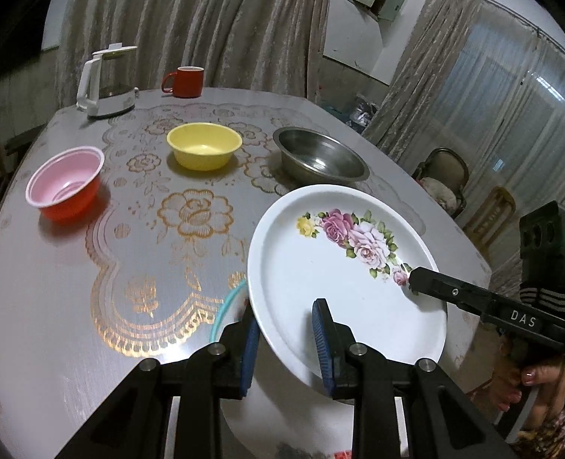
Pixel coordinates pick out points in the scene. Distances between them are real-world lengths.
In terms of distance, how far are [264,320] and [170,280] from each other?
5.44 inches

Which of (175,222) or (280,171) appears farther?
(280,171)

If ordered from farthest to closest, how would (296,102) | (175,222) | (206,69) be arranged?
(206,69), (296,102), (175,222)

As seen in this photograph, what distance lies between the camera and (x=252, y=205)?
0.30m

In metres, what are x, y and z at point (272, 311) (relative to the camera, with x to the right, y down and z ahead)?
(-0.005, 0.041, 0.111)

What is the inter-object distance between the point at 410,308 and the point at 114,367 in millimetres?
240

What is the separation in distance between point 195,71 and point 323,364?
2.267ft

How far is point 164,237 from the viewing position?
225 mm

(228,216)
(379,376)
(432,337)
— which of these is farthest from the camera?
(228,216)

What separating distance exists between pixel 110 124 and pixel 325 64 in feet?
7.83

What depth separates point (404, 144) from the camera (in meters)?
2.17

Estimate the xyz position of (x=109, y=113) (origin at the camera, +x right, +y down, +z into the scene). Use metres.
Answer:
(-0.393, -0.273, 0.365)

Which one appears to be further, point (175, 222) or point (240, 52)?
point (240, 52)

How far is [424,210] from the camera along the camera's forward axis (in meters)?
0.49

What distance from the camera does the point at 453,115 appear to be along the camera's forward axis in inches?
66.46

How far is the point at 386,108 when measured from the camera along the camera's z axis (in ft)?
7.01

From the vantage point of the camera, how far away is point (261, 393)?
0.15 meters

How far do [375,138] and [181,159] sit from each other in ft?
8.43

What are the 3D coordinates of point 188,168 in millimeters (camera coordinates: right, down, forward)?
(-138, -91, 309)

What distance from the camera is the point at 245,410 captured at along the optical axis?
5.29 inches

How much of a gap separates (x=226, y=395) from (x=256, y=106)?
69.3cm

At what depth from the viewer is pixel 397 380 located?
0.06 meters

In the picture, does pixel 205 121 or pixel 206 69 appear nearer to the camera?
pixel 205 121
